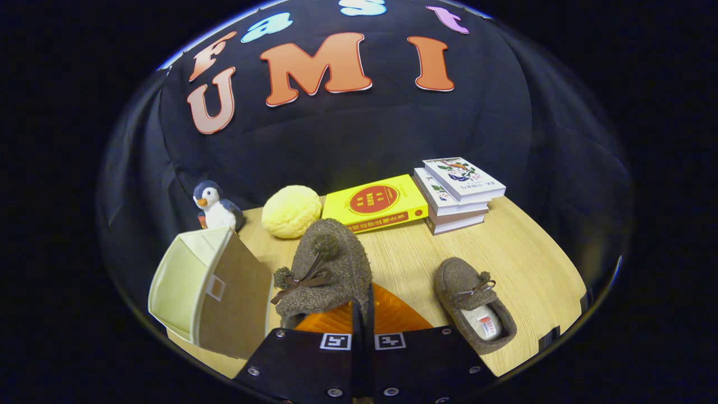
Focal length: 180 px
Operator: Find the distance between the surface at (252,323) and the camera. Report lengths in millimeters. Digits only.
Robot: 205
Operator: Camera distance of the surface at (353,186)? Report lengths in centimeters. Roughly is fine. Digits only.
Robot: 72
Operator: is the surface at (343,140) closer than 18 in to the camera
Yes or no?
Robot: No.
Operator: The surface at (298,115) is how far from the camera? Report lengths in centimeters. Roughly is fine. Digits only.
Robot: 54
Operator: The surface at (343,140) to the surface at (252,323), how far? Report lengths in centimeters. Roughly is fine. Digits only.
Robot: 64
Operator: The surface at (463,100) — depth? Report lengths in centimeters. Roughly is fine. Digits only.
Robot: 51
